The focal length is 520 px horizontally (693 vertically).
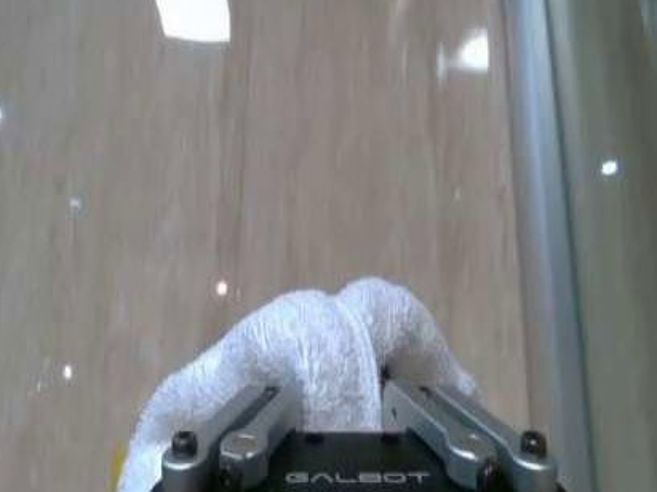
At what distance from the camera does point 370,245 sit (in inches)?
15.68

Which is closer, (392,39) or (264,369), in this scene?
(264,369)

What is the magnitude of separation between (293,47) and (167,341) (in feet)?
0.650

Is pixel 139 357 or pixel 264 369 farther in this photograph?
pixel 139 357

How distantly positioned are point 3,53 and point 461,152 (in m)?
0.363

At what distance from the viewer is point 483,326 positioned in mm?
396

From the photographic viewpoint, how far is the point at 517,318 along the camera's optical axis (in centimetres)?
39.9

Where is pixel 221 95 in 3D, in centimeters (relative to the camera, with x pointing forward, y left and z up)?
(40.2, 8.4, 9.0)

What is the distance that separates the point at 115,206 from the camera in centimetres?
37.9

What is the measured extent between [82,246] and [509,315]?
1.045 feet

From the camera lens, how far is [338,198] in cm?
40.1

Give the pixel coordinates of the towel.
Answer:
[333, 321]

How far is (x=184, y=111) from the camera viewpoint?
39.7cm

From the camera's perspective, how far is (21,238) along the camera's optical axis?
369 millimetres

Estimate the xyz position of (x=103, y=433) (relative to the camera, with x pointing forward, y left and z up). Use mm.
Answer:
(356, 153, -95)

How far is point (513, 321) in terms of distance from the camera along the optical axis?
0.399m

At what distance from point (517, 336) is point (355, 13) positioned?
0.231m

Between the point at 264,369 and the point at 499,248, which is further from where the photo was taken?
the point at 499,248
